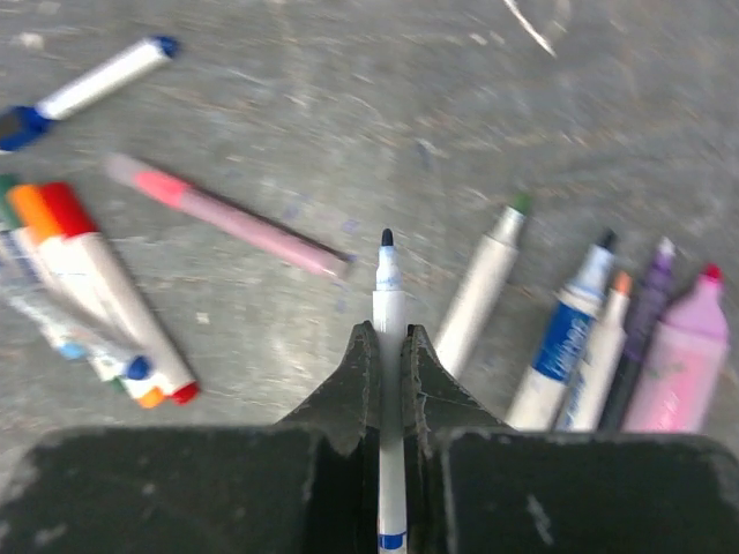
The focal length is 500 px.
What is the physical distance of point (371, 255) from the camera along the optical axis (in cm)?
21.1

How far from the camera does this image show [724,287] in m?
0.17

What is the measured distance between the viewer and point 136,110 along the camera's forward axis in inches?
9.32

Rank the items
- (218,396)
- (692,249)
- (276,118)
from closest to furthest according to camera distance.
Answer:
(692,249) < (276,118) < (218,396)

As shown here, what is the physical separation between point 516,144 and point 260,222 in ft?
0.37

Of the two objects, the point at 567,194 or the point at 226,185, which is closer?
the point at 567,194

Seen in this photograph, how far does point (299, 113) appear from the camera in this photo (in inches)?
8.45

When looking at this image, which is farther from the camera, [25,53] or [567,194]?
[25,53]

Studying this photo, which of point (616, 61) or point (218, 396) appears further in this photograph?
point (218, 396)

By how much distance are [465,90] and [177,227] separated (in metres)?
0.14

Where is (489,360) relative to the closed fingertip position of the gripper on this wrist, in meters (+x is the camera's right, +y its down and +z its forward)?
(0.041, 0.017, 0.051)

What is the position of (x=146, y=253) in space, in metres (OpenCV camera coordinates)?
(-0.105, -0.011, 0.242)

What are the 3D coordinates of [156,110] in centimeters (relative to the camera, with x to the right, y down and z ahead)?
(-9.7, -7.6, 23.4)

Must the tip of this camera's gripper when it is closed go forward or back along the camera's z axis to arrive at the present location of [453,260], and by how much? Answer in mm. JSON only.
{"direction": "forward", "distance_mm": 52}

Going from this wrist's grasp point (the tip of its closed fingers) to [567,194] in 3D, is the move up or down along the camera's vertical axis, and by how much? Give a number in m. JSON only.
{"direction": "up", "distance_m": 0.049}

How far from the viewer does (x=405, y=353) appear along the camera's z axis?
11.5 centimetres

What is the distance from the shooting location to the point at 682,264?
0.18 m

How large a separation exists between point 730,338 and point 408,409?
0.506 feet

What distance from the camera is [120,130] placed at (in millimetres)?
240

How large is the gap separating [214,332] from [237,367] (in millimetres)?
19

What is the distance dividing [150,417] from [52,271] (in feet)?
0.27

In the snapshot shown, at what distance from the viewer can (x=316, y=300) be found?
220mm

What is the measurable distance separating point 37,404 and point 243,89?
0.20 meters

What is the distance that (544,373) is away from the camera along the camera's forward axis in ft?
0.60

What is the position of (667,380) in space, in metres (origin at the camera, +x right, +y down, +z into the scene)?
(0.107, 0.037, 0.171)

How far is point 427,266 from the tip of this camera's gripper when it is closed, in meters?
0.06

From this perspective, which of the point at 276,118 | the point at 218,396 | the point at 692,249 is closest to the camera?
the point at 692,249
